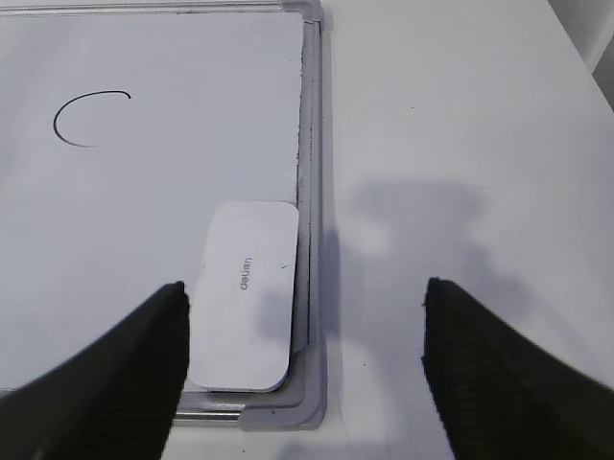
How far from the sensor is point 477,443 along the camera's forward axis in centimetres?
9.0

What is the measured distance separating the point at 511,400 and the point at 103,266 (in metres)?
0.318

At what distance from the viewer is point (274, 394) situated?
271 mm

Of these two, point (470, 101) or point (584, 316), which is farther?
point (470, 101)

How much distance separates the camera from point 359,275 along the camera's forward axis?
33.6 centimetres

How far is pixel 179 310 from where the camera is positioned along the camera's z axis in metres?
0.111

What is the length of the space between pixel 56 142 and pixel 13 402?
39.9 cm

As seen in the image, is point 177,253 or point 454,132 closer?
point 177,253

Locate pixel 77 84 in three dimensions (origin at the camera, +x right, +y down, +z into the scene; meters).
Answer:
(-0.227, -0.125, 0.465)

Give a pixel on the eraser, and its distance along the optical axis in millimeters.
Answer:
(244, 296), 285 millimeters

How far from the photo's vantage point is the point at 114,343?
3.47 inches

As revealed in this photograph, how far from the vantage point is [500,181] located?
384 millimetres

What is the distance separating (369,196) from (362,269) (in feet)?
0.221

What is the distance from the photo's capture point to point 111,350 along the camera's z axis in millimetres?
86

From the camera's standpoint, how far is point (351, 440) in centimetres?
27.3

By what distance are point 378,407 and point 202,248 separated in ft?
0.531

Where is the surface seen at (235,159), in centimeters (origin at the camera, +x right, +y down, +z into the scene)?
(-6.2, -4.4, 39.8)

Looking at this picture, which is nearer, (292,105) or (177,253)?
(177,253)
